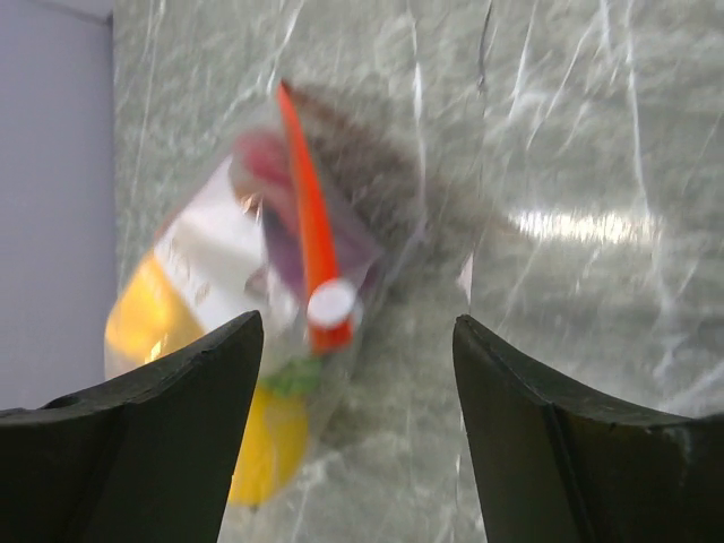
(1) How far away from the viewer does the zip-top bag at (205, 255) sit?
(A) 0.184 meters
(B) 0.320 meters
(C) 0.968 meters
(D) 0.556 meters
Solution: A
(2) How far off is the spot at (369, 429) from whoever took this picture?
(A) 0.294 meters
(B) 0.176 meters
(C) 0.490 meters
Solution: A
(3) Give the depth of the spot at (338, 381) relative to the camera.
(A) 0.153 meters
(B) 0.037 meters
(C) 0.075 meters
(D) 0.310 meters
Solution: D
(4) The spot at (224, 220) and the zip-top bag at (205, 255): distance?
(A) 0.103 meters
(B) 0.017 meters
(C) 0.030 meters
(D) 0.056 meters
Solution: B
